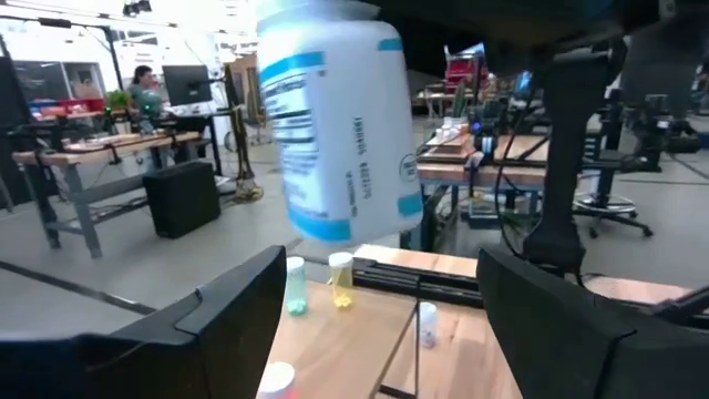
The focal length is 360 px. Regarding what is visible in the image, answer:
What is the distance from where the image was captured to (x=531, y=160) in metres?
1.641

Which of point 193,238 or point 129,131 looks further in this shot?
point 129,131

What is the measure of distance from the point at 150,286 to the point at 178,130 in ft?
5.911

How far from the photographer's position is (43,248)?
121.00 inches

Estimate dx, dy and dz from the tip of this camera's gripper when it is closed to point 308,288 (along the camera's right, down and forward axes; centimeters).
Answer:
(-7.2, 9.1, 34.7)

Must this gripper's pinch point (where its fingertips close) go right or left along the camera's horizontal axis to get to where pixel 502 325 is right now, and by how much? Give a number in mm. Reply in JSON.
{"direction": "right", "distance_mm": 27}

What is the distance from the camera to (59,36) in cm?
386.1

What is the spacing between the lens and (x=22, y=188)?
13.034ft

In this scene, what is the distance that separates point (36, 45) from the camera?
368.8 cm

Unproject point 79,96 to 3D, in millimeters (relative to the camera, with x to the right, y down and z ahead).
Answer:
(-3159, -1199, 4035)

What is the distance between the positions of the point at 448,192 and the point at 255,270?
9.147 feet

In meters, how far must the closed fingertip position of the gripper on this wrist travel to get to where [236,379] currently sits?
0.054

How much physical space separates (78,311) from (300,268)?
2.468 meters

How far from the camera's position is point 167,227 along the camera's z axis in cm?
315.8

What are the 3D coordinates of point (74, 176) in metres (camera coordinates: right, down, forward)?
(-2.225, -0.202, 2.799)

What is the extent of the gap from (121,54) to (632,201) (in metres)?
5.885

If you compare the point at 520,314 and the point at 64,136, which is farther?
the point at 64,136

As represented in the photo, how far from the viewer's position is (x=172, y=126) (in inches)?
139.68

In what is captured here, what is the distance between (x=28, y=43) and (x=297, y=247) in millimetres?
3580

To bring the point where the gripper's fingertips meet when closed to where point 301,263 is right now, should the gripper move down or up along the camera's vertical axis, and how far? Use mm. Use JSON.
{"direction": "down", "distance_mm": 49}

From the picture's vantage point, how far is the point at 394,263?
0.803 metres

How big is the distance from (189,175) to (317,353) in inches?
128.38

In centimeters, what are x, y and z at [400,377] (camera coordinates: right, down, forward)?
(6.1, 24.5, 50.0)

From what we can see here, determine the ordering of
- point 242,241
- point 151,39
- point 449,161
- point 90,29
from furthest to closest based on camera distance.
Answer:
point 151,39 > point 90,29 > point 242,241 > point 449,161

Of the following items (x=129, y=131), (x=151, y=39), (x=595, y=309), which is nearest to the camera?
(x=595, y=309)

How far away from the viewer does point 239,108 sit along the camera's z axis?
176.57 inches

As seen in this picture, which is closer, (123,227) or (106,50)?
(123,227)
